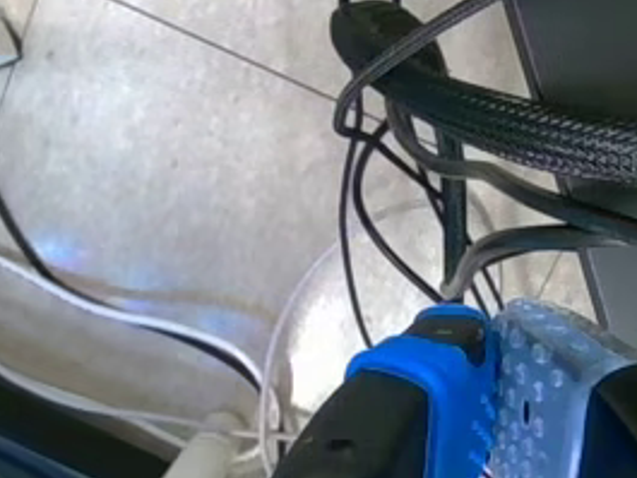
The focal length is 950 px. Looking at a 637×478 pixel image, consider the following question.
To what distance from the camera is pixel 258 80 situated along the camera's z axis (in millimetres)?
781

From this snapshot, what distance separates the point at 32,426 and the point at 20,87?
11.12 inches

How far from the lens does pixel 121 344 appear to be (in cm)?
84.8

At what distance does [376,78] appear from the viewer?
261 mm

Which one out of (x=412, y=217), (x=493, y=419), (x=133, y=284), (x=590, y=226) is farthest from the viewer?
(x=133, y=284)

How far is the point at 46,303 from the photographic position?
2.790ft

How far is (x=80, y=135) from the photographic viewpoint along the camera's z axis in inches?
32.06

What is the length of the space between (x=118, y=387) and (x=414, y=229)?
307mm

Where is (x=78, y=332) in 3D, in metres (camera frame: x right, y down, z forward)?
(-0.209, 0.084, 0.852)

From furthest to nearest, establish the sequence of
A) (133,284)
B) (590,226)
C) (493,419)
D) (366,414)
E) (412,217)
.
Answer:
(133,284) → (412,217) → (590,226) → (493,419) → (366,414)

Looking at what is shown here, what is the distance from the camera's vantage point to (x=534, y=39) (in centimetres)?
24.5

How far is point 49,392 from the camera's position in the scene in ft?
2.84

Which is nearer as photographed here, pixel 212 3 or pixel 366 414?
pixel 366 414

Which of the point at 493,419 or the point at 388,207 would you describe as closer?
the point at 493,419

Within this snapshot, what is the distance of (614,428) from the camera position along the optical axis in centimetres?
9.1

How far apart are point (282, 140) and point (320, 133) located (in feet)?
0.11

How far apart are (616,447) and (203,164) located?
2.386 feet

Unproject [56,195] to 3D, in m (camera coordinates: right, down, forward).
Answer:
(-0.219, -0.035, 0.828)

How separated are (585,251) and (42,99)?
25.35 inches

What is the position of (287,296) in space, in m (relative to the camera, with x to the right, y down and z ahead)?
(-0.025, 0.050, 0.815)

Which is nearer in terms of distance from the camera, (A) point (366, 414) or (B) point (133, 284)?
(A) point (366, 414)

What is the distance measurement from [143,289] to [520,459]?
739 mm

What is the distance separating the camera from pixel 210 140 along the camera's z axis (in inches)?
31.42
